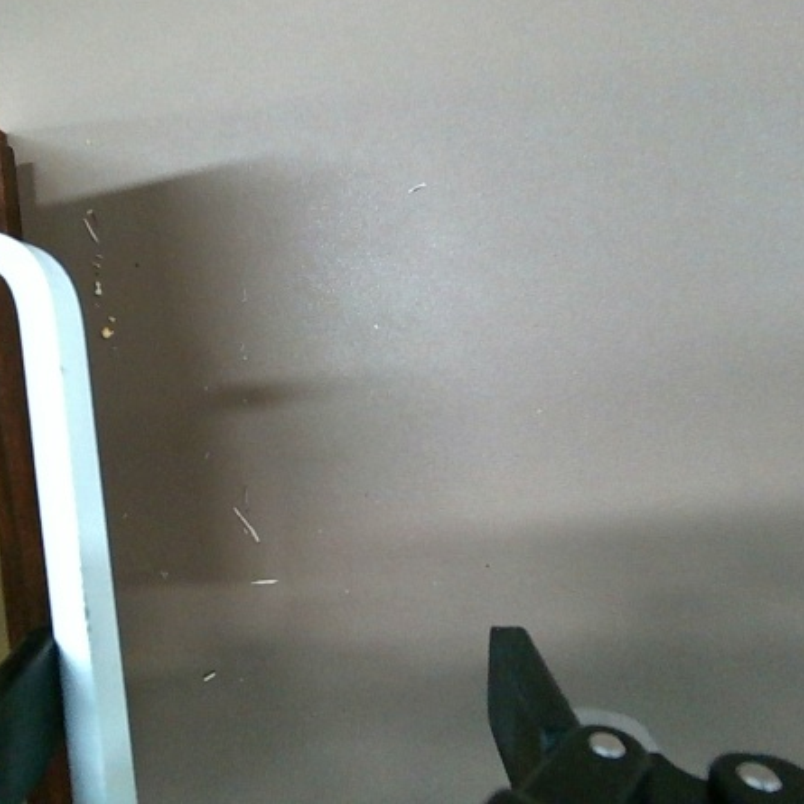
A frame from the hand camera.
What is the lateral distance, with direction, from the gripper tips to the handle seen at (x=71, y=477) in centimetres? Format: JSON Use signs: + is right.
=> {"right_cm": -4.2}
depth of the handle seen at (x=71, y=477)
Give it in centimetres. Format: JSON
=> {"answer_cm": 14.2}
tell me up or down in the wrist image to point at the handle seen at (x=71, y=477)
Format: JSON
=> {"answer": "up"}
